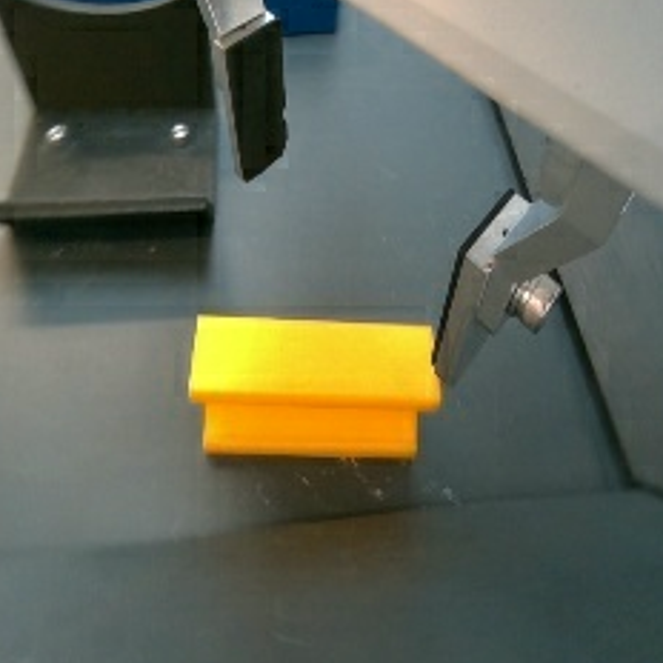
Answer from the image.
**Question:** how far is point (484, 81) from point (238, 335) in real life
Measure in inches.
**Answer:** 5 in

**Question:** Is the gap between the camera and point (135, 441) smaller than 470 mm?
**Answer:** yes

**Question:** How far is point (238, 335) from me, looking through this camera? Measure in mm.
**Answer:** 183 mm

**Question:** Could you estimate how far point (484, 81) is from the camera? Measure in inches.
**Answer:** 3 in

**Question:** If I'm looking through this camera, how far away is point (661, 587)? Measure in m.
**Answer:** 0.16 m

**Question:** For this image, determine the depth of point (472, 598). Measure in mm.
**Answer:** 153 mm

